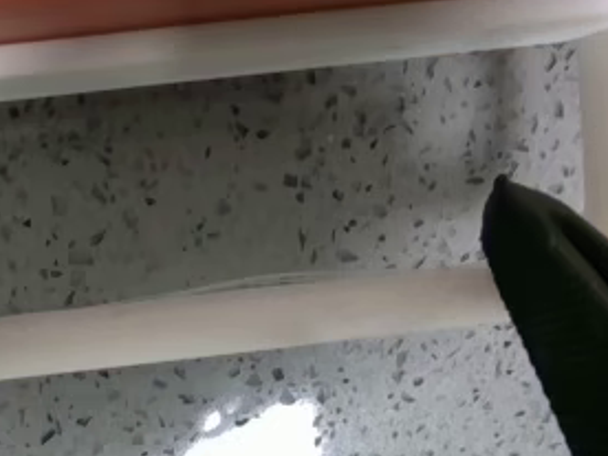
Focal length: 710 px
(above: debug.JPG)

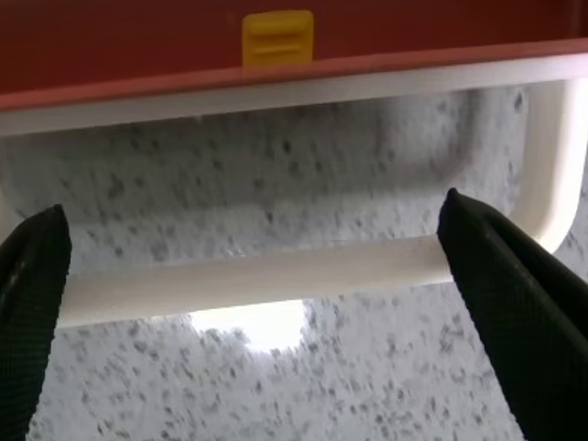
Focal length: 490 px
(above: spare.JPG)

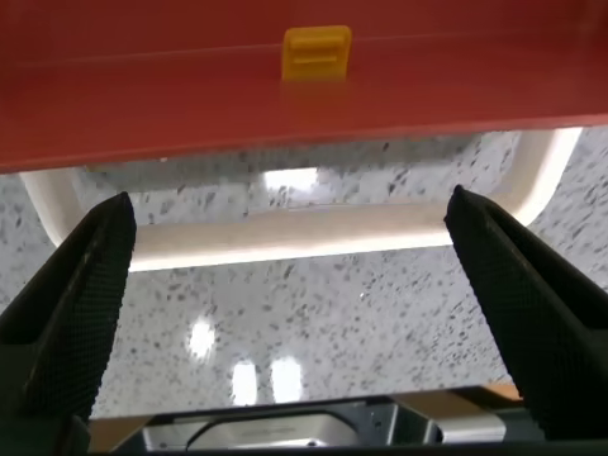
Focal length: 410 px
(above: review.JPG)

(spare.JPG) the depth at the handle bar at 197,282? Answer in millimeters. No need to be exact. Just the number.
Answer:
122
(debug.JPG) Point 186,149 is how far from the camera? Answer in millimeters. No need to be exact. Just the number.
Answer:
160
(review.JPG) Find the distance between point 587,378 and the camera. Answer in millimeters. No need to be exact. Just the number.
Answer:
72
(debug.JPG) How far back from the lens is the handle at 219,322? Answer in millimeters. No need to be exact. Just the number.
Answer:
121
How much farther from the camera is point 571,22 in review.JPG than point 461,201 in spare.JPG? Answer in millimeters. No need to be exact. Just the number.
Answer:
21
